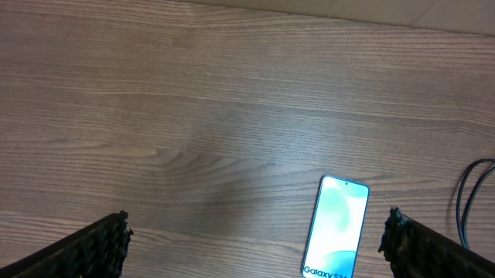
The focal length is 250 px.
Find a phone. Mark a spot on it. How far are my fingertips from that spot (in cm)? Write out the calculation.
Where the fingertips would meet: at (245, 228), depth ~ 9.5 cm
Phone: at (329, 262), depth ~ 37.4 cm
Ahead = object depth - fingertip depth = 37.4 - 9.5 = 27.9 cm
Right of the fingertips ~ 12.2 cm
Down from the fingertips ~ 15.0 cm
Total distance = sqrt(ahead**2 + right**2 + down**2) = sqrt(27.9**2 + 12.2**2 + 15.0**2) = 33.9 cm
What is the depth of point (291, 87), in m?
0.411
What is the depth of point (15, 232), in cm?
38.0
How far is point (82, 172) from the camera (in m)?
0.392
